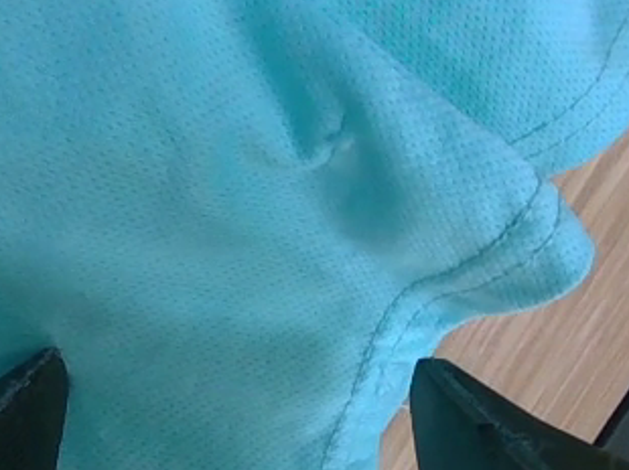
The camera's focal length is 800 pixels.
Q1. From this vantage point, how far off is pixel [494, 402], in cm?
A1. about 11.9 centimetres

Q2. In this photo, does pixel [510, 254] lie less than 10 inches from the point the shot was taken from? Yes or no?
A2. yes

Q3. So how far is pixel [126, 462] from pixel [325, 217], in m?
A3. about 0.062 metres

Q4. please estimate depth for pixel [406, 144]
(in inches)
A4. about 5.8 inches

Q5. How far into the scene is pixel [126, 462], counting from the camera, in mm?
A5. about 153 millimetres

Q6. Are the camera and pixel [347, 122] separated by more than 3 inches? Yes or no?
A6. yes

